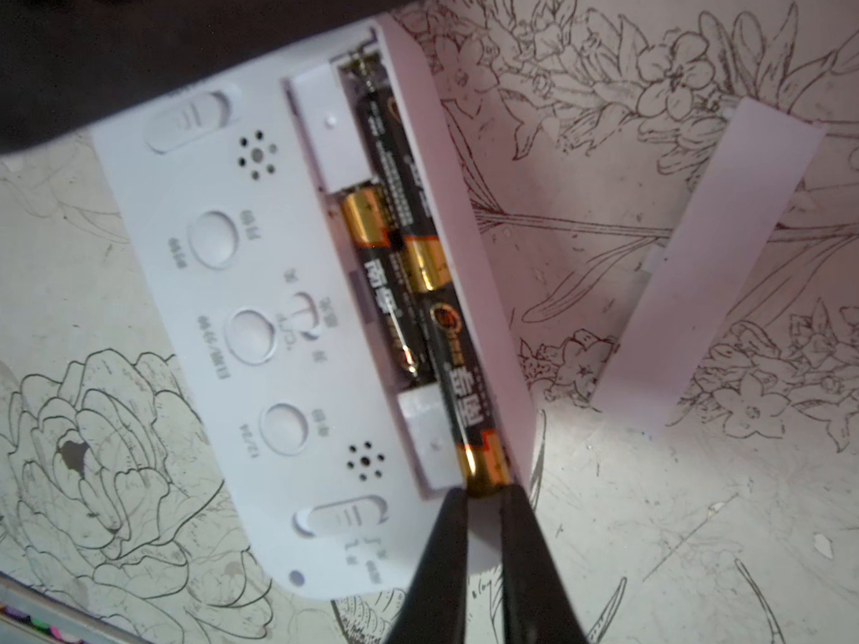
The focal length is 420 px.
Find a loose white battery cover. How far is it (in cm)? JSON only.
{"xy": [711, 268], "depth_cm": 12.5}
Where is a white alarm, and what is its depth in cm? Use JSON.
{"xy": [203, 307], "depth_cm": 10.1}
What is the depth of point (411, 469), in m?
0.099
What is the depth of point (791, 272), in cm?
12.3
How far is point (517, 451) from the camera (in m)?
0.107
